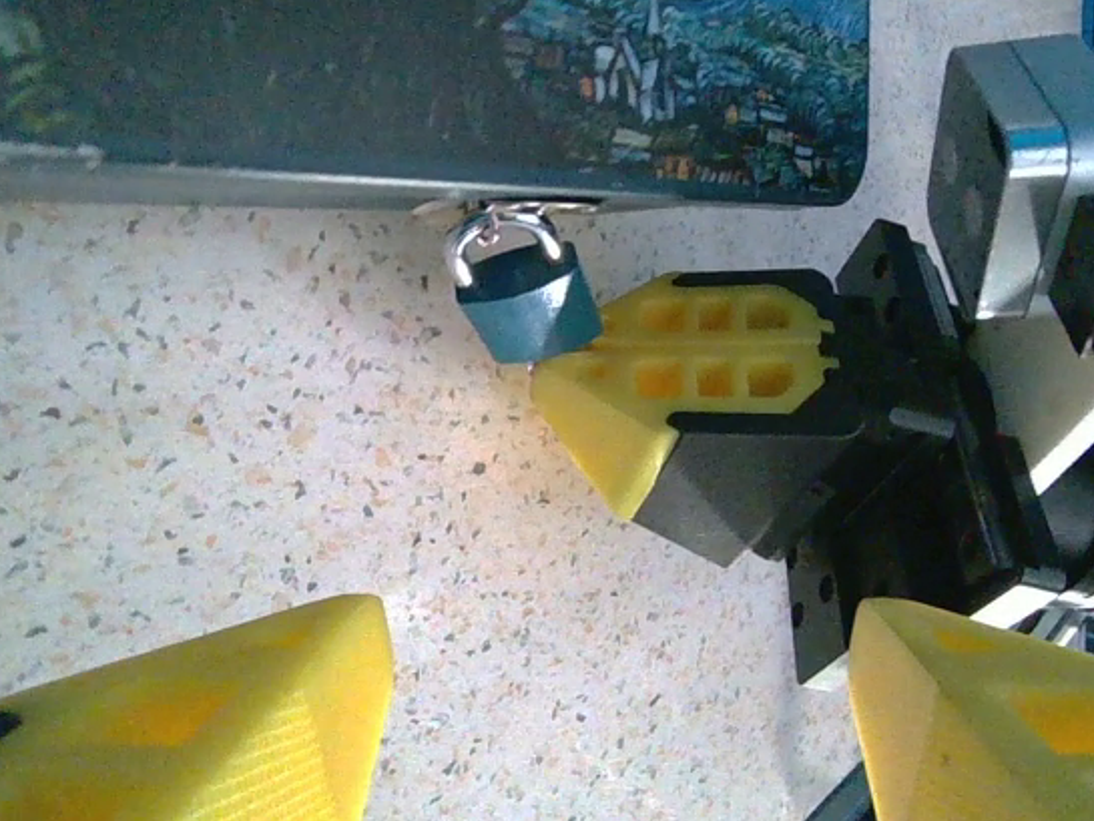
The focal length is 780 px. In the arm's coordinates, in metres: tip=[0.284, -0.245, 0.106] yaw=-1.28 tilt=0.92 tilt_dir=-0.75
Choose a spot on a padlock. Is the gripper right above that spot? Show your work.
Padlock: pixel (524, 300)
Going straight down, the gripper lands at: (270, 502)
Error right in the picture ≈ 0.030 m
Error up in the picture ≈ 0.041 m
Picture right, in the arm's axes = (cos(yaw), sin(yaw)) = (cos(-1.28), sin(-1.28)) = (0.287, -0.958)
Picture up, in the arm's axes = (-sin(yaw), cos(yaw)) = (0.958, 0.287)
Move = error right · picture right + error up · picture up = 0.030 · (0.287, -0.958) + 0.041 · (0.958, 0.287) = (0.048, -0.017) m
Target = tip + move = (0.284, -0.245) + (0.048, -0.017) = (0.332, -0.262) m
Length of the move = √(0.048² + (-0.017)²) = 0.051 m
Lined up (within 0.02 m)? 0.051 ≥ 0.02, so no
